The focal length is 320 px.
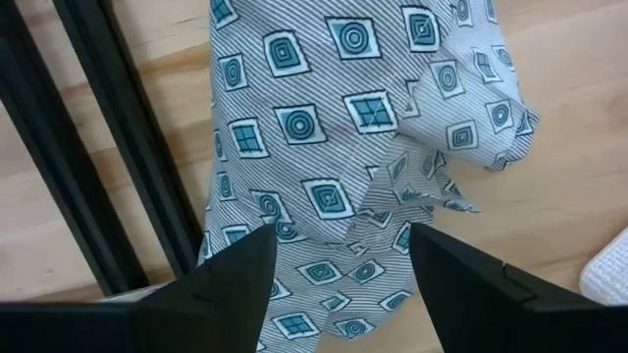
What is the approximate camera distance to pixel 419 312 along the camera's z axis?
0.241 metres

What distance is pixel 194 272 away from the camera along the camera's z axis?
2.76 inches

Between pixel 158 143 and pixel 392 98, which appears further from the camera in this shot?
pixel 158 143

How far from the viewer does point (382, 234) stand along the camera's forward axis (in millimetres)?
161

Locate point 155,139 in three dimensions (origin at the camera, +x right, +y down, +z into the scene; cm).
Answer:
(-10.5, -2.6, 20.6)

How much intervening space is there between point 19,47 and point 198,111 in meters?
0.111

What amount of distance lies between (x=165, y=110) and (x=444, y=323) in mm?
202

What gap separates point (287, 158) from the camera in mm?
129

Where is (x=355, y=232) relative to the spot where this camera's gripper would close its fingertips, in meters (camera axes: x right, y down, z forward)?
(0.008, 0.006, 0.040)

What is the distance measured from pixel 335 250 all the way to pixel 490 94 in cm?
10.8

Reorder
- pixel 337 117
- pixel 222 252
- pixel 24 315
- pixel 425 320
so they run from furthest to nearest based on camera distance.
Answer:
pixel 425 320, pixel 337 117, pixel 222 252, pixel 24 315

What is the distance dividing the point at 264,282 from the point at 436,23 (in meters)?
0.121

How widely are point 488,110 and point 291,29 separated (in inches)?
4.12

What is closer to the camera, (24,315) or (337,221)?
(24,315)

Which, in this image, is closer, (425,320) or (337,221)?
(337,221)

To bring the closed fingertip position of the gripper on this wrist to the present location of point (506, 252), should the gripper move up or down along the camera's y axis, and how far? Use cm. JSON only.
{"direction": "down", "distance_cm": 3.4}

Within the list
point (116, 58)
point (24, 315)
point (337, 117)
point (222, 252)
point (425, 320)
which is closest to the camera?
point (24, 315)

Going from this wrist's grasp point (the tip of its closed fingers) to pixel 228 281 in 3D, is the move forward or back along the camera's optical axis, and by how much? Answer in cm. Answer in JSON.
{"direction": "back", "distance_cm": 4.4}

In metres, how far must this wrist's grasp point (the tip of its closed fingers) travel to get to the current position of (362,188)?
0.027

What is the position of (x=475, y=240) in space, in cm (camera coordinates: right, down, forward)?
(11.4, 4.4, 22.6)

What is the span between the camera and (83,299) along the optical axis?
9.78 inches

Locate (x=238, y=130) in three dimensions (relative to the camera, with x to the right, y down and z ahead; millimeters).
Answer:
(-32, -20, 132)

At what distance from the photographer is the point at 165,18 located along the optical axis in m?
0.195

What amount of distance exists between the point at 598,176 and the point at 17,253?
42.4cm

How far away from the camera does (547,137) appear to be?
0.207 metres

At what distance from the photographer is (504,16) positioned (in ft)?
0.625

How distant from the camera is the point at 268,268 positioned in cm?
9.1
